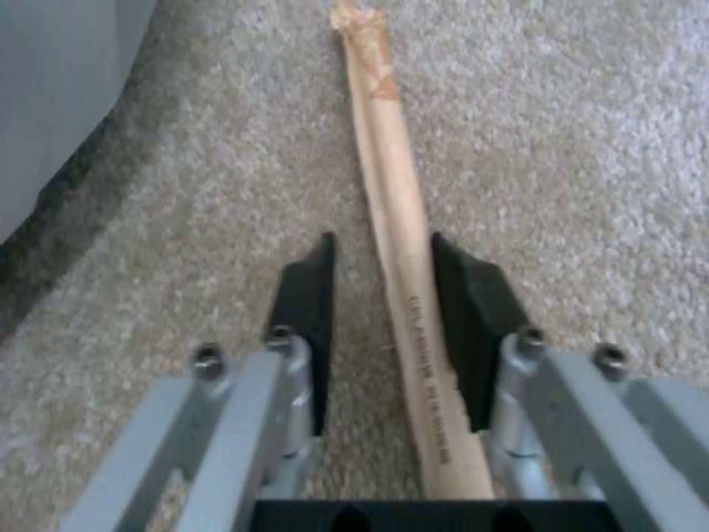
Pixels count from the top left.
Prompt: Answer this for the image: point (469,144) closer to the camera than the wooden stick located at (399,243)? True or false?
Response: False

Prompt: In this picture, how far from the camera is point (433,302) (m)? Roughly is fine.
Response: Estimated at 0.12 m.

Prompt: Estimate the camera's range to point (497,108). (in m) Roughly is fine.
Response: It's roughly 0.18 m from the lens.

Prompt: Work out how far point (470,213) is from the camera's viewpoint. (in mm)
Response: Estimated at 164 mm.

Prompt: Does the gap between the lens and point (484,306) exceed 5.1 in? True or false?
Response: False

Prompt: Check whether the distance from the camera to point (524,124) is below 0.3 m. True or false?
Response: True

